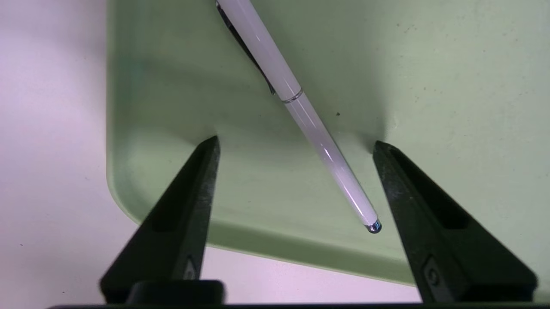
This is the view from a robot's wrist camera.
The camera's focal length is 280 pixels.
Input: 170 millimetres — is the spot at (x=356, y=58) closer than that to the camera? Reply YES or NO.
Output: YES
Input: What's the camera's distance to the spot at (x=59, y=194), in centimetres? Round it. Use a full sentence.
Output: The spot at (x=59, y=194) is at a depth of 14 centimetres.
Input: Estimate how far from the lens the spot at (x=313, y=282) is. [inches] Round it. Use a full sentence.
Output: The spot at (x=313, y=282) has a depth from the camera of 7 inches.
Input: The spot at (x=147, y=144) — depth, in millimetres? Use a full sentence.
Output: The spot at (x=147, y=144) lies at roughly 122 millimetres from the camera.
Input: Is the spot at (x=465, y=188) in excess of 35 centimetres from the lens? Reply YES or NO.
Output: NO
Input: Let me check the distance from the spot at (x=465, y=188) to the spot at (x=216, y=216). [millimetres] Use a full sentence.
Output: Measured point to point, the spot at (x=465, y=188) and the spot at (x=216, y=216) are 131 millimetres apart.
